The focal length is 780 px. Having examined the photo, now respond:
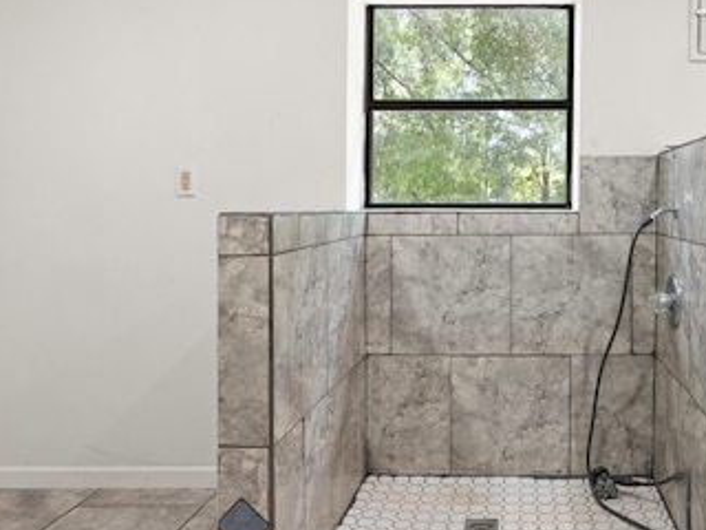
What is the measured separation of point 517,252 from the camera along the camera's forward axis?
2.72 m

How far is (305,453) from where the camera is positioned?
6.56 feet

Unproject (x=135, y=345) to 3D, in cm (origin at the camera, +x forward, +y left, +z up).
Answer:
(300, 76, -29)

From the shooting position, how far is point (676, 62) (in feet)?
8.50

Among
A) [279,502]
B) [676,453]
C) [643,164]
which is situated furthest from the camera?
[643,164]

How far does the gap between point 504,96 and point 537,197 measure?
407 millimetres

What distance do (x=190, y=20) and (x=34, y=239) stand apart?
957 millimetres

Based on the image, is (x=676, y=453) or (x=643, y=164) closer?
(x=676, y=453)

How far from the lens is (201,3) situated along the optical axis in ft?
9.48

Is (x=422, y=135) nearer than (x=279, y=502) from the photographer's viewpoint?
No

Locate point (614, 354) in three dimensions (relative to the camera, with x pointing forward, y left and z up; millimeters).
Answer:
(2662, -920, -317)

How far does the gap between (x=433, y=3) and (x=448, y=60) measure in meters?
0.22

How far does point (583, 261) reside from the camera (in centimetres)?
268

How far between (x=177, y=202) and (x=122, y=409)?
77cm

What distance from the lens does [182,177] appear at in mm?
2922

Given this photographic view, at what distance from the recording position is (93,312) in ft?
9.89

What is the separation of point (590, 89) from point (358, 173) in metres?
0.89

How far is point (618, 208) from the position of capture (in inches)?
104

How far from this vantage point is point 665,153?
2479 mm

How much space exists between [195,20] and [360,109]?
0.65 m

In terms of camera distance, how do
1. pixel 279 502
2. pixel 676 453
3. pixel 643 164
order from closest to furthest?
pixel 279 502 → pixel 676 453 → pixel 643 164

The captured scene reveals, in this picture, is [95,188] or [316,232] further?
[95,188]

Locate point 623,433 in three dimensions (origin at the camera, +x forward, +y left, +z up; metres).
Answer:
(2.66, -0.95, -0.60)
